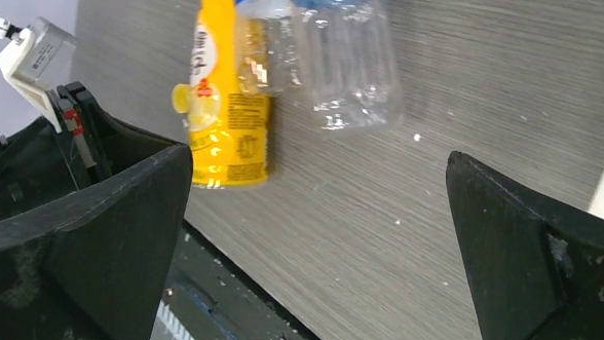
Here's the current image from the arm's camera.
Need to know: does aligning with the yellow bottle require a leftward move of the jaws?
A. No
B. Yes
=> B. Yes
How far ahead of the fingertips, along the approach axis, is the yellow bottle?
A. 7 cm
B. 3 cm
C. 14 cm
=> C. 14 cm
